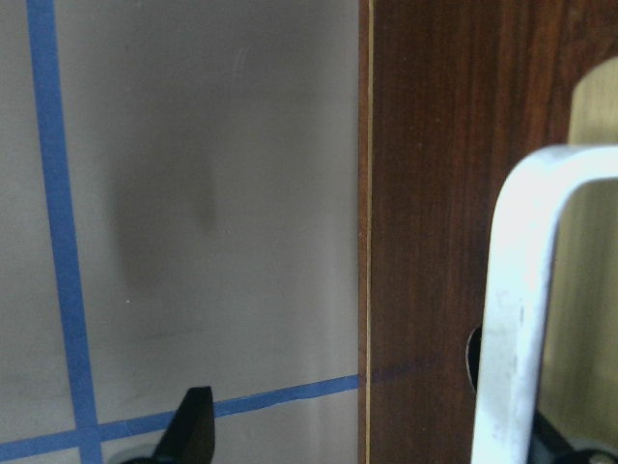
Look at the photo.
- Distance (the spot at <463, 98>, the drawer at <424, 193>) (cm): 4.5
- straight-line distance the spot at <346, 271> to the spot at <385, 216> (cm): 4.9
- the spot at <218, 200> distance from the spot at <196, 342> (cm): 7.8
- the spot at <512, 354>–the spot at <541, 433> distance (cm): 2.2
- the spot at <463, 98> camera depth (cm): 17.1
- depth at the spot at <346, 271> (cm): 26.6
